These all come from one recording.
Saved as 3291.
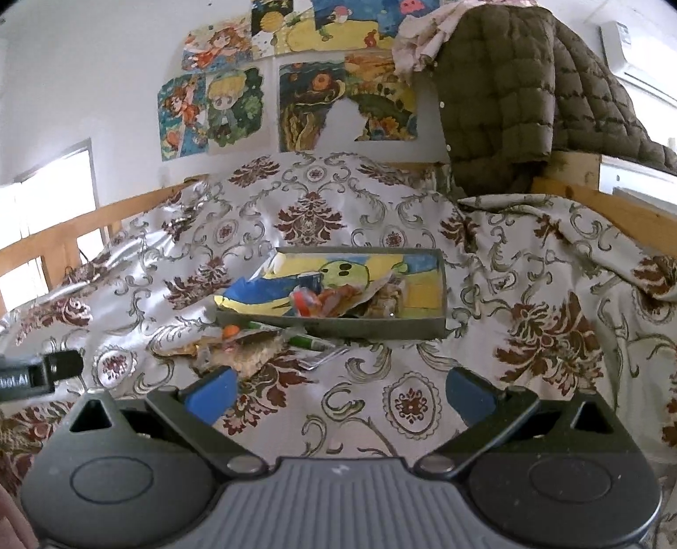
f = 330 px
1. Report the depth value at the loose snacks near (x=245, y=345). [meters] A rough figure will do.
0.40 meters.
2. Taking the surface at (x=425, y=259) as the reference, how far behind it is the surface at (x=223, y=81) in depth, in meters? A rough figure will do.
0.49 meters.
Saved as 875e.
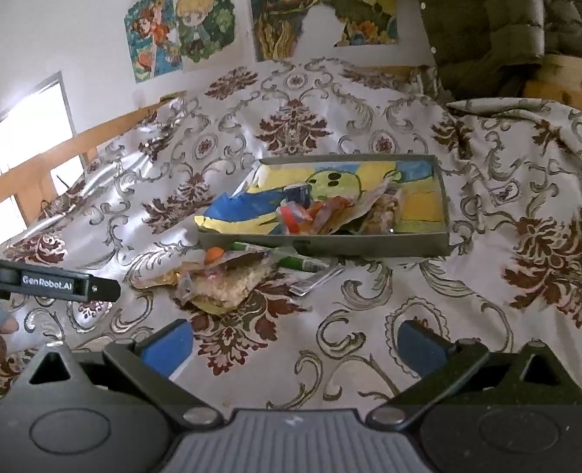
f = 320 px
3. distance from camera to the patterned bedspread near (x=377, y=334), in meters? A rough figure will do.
0.27 meters.
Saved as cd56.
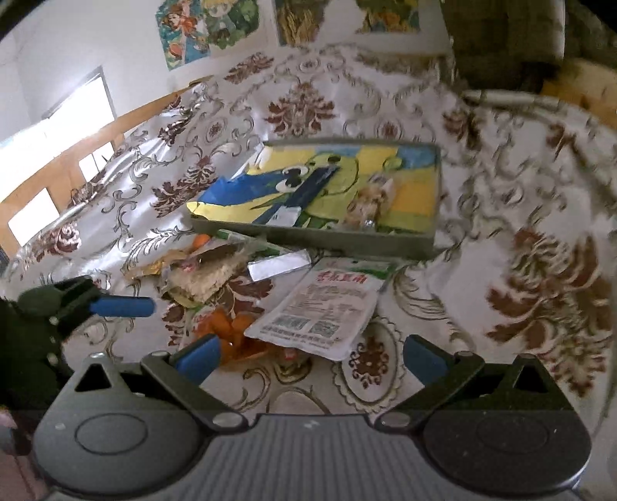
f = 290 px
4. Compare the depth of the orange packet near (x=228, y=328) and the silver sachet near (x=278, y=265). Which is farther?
The silver sachet.
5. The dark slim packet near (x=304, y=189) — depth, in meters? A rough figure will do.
0.43 meters.
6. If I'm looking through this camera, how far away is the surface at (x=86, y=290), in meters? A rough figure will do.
0.18 meters.
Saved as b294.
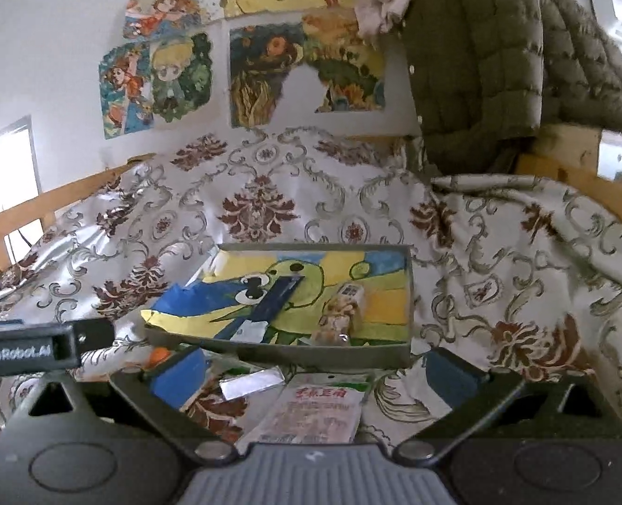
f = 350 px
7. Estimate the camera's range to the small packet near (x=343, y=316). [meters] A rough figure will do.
0.41 meters.
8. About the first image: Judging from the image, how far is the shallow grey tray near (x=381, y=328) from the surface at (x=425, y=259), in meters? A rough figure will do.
0.24 meters.
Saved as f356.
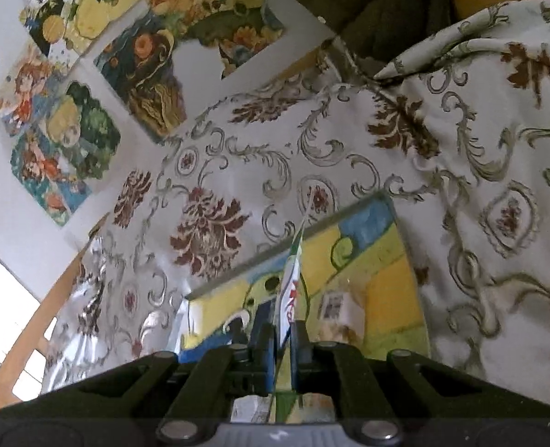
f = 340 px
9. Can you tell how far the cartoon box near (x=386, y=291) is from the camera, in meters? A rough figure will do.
0.31 meters.
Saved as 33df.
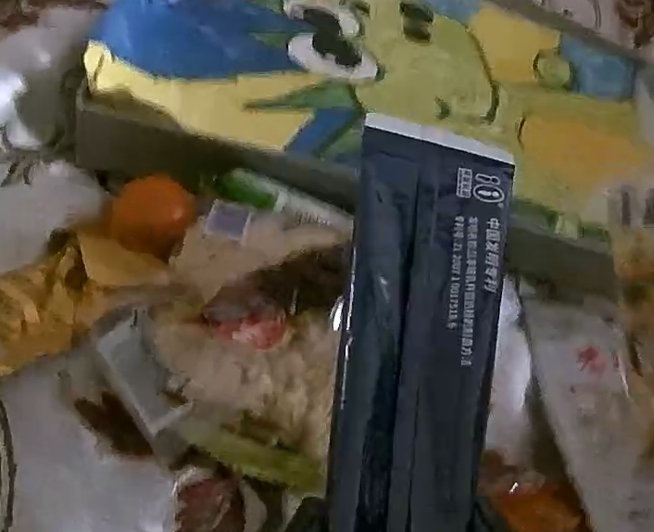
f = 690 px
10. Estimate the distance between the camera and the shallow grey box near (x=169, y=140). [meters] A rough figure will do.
0.27 meters.
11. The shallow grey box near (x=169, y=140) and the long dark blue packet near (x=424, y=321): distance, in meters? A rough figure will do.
0.18 meters.
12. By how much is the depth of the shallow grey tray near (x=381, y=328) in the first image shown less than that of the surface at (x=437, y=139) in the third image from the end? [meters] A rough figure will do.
0.37 meters.
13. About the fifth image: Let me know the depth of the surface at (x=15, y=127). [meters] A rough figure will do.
0.96 meters.
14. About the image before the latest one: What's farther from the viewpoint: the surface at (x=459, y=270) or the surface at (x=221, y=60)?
The surface at (x=221, y=60).
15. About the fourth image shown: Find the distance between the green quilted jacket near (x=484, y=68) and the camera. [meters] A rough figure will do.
0.58 meters.
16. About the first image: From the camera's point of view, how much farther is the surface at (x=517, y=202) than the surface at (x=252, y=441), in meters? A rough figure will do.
0.35 meters.
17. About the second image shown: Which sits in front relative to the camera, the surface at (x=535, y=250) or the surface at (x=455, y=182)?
The surface at (x=535, y=250).
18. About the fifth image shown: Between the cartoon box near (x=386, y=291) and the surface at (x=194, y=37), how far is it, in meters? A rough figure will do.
0.91 meters.
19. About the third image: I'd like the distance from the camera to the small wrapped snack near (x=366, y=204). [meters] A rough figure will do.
0.34 meters.
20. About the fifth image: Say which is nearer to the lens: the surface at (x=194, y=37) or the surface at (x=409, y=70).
The surface at (x=409, y=70).
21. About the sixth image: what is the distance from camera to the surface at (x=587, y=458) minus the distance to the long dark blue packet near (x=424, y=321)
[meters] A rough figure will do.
0.11 meters.
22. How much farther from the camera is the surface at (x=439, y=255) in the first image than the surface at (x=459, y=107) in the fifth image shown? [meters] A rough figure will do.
0.25 meters.
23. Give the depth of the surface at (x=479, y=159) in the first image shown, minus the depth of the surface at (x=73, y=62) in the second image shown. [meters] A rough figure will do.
-0.32 meters.
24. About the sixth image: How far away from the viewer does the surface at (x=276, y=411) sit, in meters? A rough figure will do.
0.21 meters.
